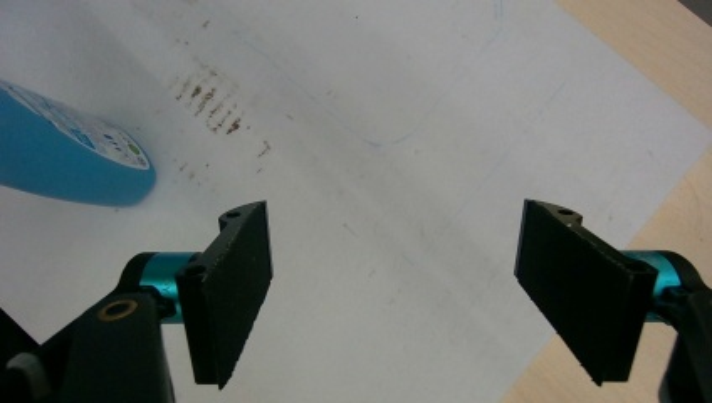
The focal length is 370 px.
depth of the spot at pixel [84, 165]
Answer:
Maybe 0.219 metres.
Judge whether the bottle @ [68, 155] lies more than 0.4 metres away from the camera. (yes/no)
Answer:
no
Depth of the spot at pixel [628, 150] from the viewer?
Answer:
I'd estimate 0.308 metres.
What is the distance between the camera and the spot at pixel [224, 188]?
Answer:
Roughly 0.306 metres.
Please estimate how far the bottle @ [68, 155] lies from the spot at pixel [538, 321].
Answer:
Just about 0.349 metres.
Tell me the distance from the camera to the spot at pixel [188, 360].
Answer:
The depth is 0.295 metres.
Could you estimate how far the spot at pixel [538, 321] is from the camera?
Answer:
Around 0.297 metres.
